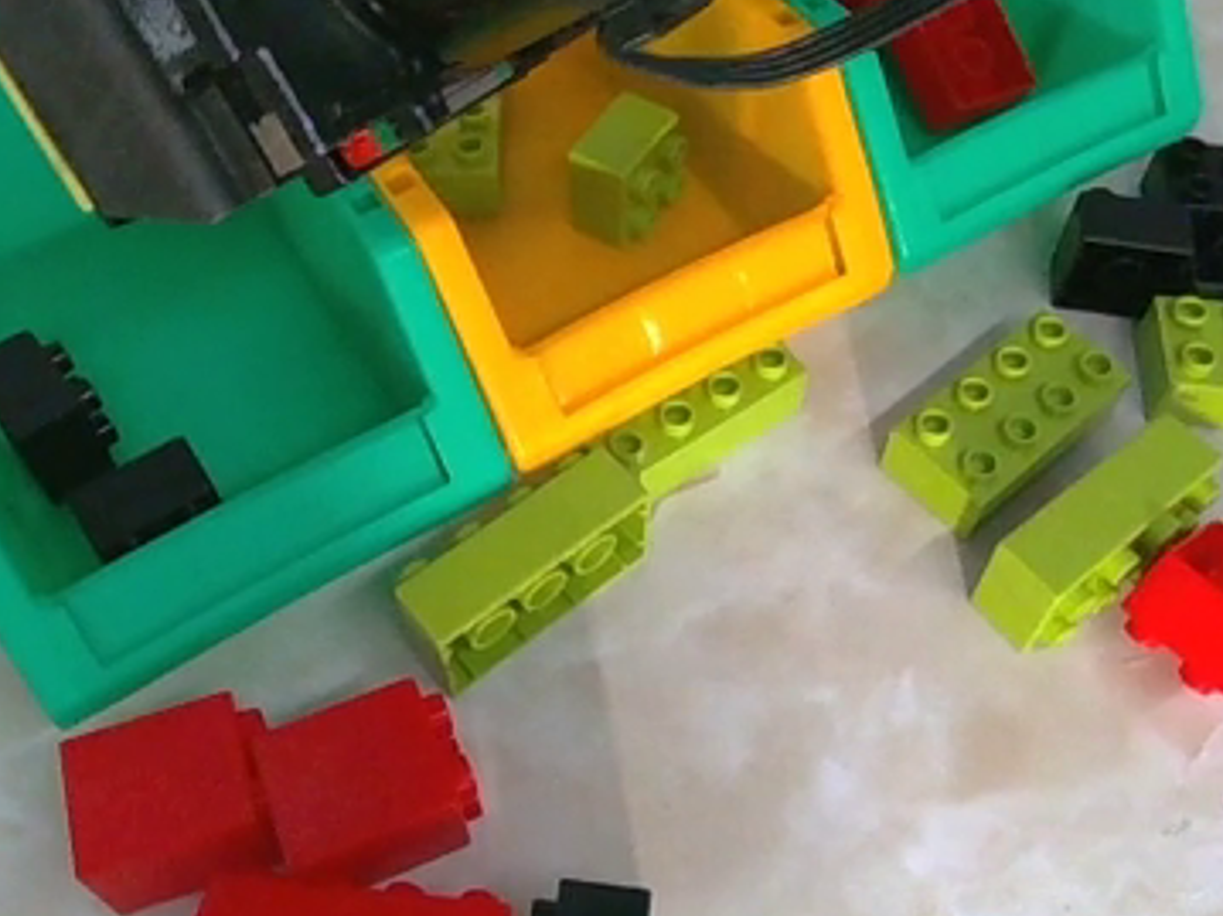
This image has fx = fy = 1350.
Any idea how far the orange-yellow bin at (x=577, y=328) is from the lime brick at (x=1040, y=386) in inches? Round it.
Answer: 5 inches
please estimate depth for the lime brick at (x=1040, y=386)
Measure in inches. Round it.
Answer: 14 inches
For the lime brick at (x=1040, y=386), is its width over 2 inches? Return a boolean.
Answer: false
